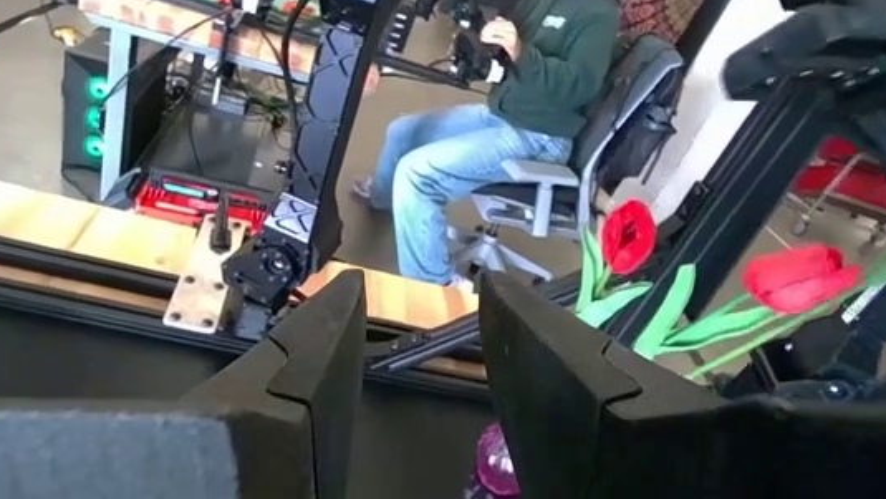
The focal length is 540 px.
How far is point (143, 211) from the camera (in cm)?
140.9
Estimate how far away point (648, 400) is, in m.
0.059
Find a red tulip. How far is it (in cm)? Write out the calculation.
Position in the image: (797, 277)
Edge pixels: (795, 249), (810, 308)
Apparent size = sqrt((810 - 795)^2 + (308 - 249)^2) = 61 px
Actual size ≈ 3.2 cm
Distance from the camera = focal length * actual size / apparent size = 540 * 3.2 / 61 = 28.3 cm
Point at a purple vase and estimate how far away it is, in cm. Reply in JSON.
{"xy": [495, 473], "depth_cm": 47.7}
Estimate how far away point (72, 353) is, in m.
0.473
